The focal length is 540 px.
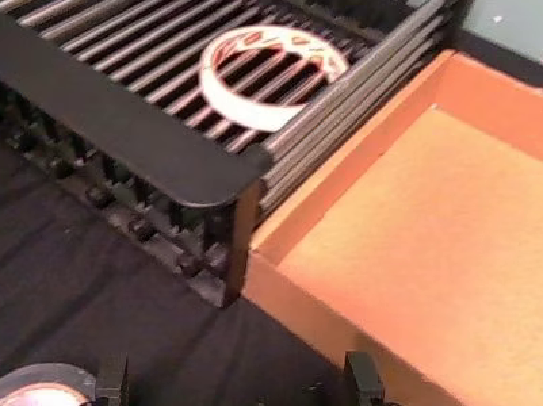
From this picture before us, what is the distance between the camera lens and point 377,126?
0.288m

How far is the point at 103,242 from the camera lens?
0.877 ft

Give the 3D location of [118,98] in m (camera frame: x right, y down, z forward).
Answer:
(-0.061, -0.042, 0.207)

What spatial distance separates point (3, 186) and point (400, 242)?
0.218 metres

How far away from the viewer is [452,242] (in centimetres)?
29.0

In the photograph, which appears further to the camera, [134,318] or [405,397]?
[134,318]

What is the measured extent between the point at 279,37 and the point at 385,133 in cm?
10.9

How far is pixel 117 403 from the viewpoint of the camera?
6.14 inches

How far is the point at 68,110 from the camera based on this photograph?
20.0 cm

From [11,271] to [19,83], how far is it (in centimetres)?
9.6

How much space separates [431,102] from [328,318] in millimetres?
198

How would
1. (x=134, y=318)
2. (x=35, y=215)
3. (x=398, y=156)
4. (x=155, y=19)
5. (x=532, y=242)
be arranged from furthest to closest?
(x=155, y=19)
(x=398, y=156)
(x=532, y=242)
(x=35, y=215)
(x=134, y=318)

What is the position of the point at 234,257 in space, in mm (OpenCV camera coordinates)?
(-15, 23, 218)

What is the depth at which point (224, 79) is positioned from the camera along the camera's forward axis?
0.350 meters

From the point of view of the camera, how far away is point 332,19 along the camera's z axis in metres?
0.390

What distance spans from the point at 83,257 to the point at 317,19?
0.809ft

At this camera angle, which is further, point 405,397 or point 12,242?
point 12,242

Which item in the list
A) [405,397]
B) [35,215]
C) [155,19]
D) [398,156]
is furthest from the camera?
[155,19]

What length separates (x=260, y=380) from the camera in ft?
0.754

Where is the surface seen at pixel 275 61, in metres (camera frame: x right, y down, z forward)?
(0.002, -0.095, 0.361)

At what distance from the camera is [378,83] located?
28.4 centimetres

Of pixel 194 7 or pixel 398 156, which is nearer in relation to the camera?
pixel 398 156

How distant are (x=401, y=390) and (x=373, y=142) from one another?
0.134 metres
